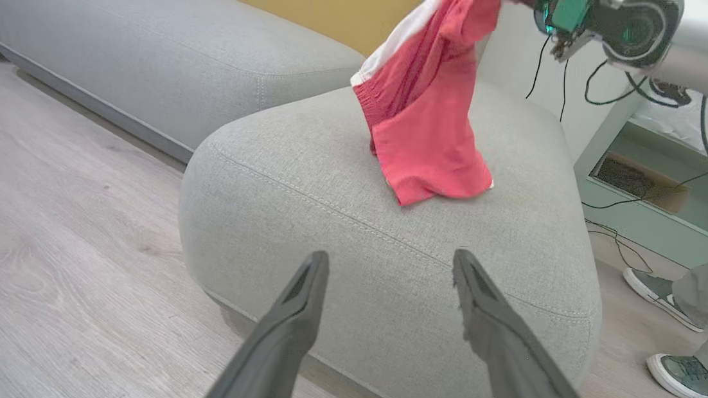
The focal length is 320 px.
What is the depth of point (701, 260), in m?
1.27
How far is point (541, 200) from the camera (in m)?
0.45
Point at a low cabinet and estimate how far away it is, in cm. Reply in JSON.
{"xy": [663, 192], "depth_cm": 128.1}
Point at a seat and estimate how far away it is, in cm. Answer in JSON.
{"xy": [376, 211], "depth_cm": 34.3}
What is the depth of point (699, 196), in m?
1.25
